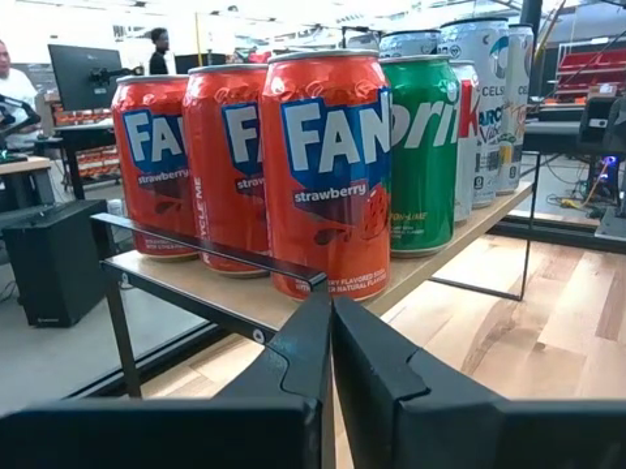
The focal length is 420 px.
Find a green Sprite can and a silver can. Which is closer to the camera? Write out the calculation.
Green Sprite can: at (419, 73), depth ≈ 23.8 cm
Silver can: at (474, 38), depth ≈ 33.3 cm
Compare the depths: 23.8 < 33.3
Answer: green Sprite can
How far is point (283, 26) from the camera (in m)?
4.88
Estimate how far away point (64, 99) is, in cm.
274.3
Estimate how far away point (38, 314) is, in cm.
218.4
